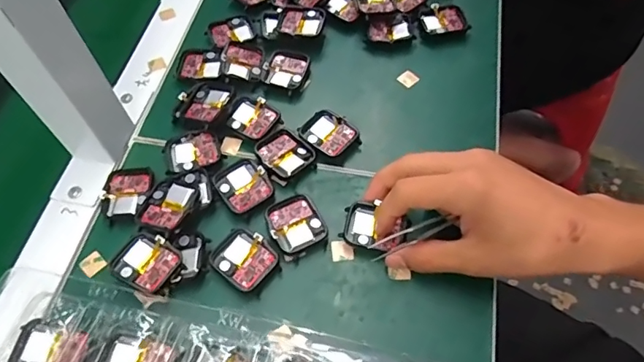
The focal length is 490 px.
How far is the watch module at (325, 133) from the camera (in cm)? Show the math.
Opposite edges: (311, 117), (347, 149)
Actual size ≈ 4.0 cm
Apparent size = sqrt((347 - 311)^2 + (149 - 117)^2) = 48 px
Distance = focal length * actual size / apparent size = 490 * 4.0 / 48 = 40.8 cm
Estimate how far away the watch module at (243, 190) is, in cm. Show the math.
Opposite edges: (221, 199), (266, 171)
Actual size ≈ 4.0 cm
Apparent size = sqrt((266 - 221)^2 + (199 - 171)^2) = 53 px
Distance = focal length * actual size / apparent size = 490 * 4.0 / 53 = 37.0 cm
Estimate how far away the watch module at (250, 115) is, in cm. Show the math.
Opposite edges: (234, 101), (268, 133)
Actual size ≈ 3.9 cm
Apparent size = sqrt((268 - 234)^2 + (133 - 101)^2) = 47 px
Distance = focal length * actual size / apparent size = 490 * 3.9 / 47 = 40.7 cm
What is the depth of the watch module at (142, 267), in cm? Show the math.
Opposite edges: (164, 238), (125, 283)
Actual size ≈ 4.2 cm
Apparent size = sqrt((164 - 125)^2 + (283 - 238)^2) = 60 px
Distance = focal length * actual size / apparent size = 490 * 4.2 / 60 = 34.3 cm
